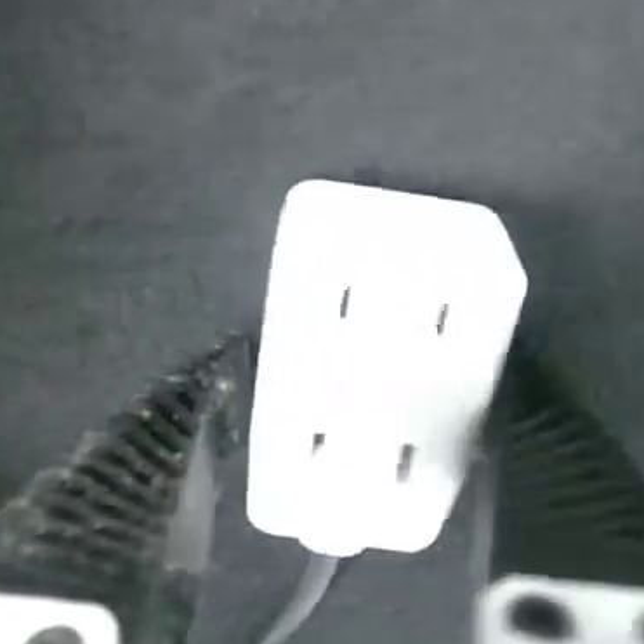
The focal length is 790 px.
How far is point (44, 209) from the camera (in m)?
0.110
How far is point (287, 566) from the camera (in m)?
0.137
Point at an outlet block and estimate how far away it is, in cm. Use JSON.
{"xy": [382, 363], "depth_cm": 10.2}
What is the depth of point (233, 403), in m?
0.115
